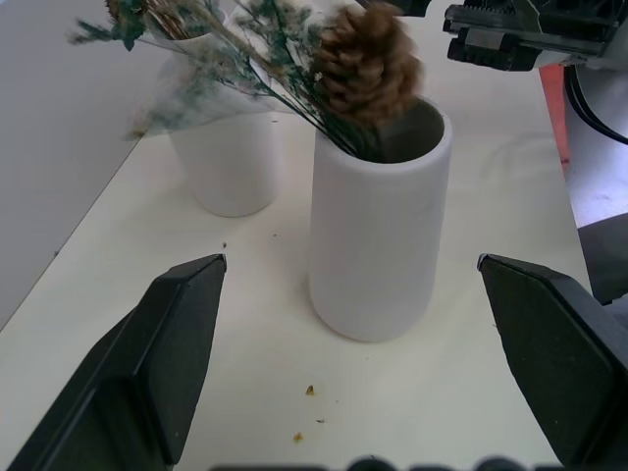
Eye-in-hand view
Let me know the depth of the wide vase located at <378, 235>.
=> The wide vase located at <378, 235> has a depth from the camera of 0.173 m.
Let me know the depth of the point at <42, 268>.
=> The point at <42, 268> has a depth from the camera of 0.300 m.
Let me know the depth of the point at <423, 227>.
=> The point at <423, 227> has a depth from the camera of 0.176 m.
Let me know the depth of the point at <78, 243>.
=> The point at <78, 243> has a depth from the camera of 0.312 m.
Let me know the depth of the point at <328, 236>.
=> The point at <328, 236> has a depth from the camera of 0.187 m.
Let me know the depth of the point at <305, 50>.
=> The point at <305, 50> has a depth from the camera of 0.134 m.
what depth is the point at <97, 358> at
=> The distance from the camera to the point at <97, 358> is 0.062 m.
